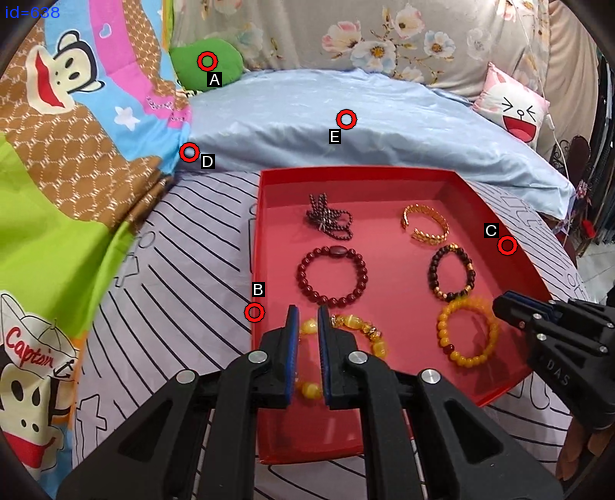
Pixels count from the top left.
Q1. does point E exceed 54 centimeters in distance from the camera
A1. no

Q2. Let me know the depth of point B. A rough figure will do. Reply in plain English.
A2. About 13 centimeters from the camera.

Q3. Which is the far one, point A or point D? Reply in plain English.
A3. Point A is further.

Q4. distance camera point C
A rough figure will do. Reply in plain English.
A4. That's 17 centimeters.

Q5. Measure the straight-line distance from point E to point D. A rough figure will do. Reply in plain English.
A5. Straight line: 30 centimeters.

